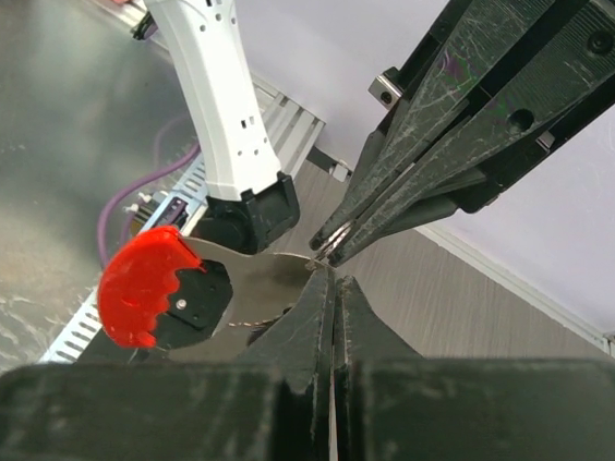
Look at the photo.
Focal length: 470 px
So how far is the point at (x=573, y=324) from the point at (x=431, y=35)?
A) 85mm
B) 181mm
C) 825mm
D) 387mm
C) 825mm
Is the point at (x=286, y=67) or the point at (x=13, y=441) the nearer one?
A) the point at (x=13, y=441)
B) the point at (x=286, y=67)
A) the point at (x=13, y=441)
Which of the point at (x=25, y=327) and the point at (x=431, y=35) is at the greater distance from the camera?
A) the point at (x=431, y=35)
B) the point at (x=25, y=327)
B) the point at (x=25, y=327)
